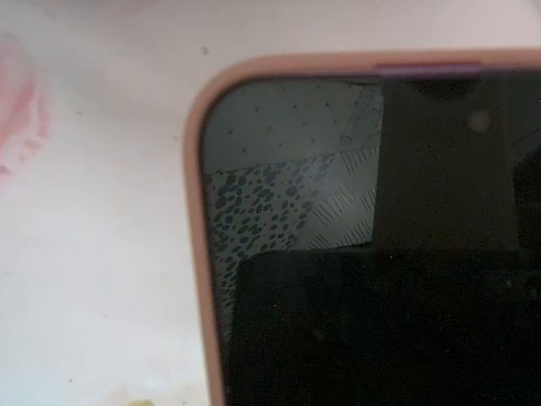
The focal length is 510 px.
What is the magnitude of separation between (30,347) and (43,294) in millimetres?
13

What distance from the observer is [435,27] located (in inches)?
6.77

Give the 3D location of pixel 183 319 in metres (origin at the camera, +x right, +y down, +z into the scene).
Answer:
(-0.023, 0.032, 0.172)

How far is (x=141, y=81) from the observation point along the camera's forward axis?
15.4 cm

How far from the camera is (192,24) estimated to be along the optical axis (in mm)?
153

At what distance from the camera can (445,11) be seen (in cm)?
17.2

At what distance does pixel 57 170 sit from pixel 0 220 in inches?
0.65

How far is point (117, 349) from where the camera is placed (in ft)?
0.555

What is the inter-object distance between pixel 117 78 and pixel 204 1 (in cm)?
2.9

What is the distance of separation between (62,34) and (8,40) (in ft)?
0.035

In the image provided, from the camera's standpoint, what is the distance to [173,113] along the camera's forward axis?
0.157 m

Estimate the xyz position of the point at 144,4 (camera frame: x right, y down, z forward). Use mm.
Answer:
(-30, -49, 149)

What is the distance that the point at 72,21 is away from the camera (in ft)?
0.481

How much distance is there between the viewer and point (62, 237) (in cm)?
15.8

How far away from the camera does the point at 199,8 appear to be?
15.3 cm

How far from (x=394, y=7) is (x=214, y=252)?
0.395 ft

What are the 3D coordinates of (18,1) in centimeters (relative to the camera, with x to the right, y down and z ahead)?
(-5.5, -4.5, 14.3)
